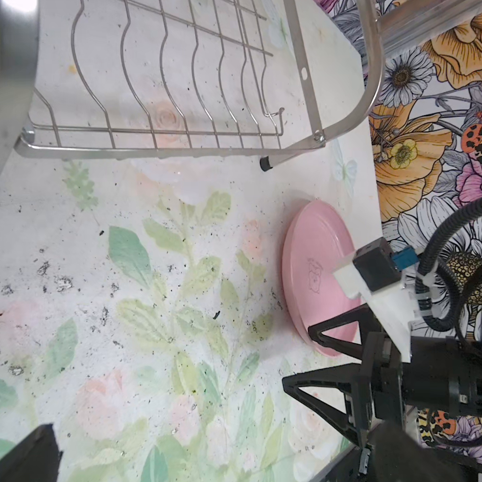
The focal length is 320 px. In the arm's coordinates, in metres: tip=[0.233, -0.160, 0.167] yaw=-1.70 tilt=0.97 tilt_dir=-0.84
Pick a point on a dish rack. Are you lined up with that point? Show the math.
Dish rack: at (237, 35)
Spot straight below the gripper: (41, 387)
Gap right in the picture ≈ 0.184 m
Gap up in the picture ≈ 0.368 m
Picture right, in the arm's axes = (cos(yaw), sin(yaw)) = (cos(-1.70), sin(-1.70)) = (-0.129, -0.992)
Picture up, in the arm's axes = (-sin(yaw), cos(yaw)) = (0.992, -0.129)
Move = gap right · picture right + gap up · picture up = 0.184 · (-0.129, -0.992) + 0.368 · (0.992, -0.129) = (0.341, -0.230) m
New position = tip + move = (0.233, -0.160) + (0.341, -0.230) = (0.574, -0.390) m
Distance to move = √(0.341² + (-0.230)²) = 0.411 m
Lined up (within 0.02 m)? 0.411 ≥ 0.02, so no
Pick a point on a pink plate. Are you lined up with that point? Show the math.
Pink plate: at (318, 241)
Spot straight below the gripper: (41, 387)
Gap right in the picture ≈ 0.356 m
Gap up in the picture ≈ 0.154 m
Picture right, in the arm's axes = (cos(yaw), sin(yaw)) = (cos(-1.70), sin(-1.70)) = (-0.129, -0.992)
Picture up, in the arm's axes = (-sin(yaw), cos(yaw)) = (0.992, -0.129)
Move = gap right · picture right + gap up · picture up = 0.356 · (-0.129, -0.992) + 0.154 · (0.992, -0.129) = (0.107, -0.373) m
New position = tip + move = (0.233, -0.160) + (0.107, -0.373) = (0.340, -0.533) m
Distance to move = √(0.107² + (-0.373)²) = 0.388 m
Lined up (within 0.02 m)? 0.388 ≥ 0.02, so no
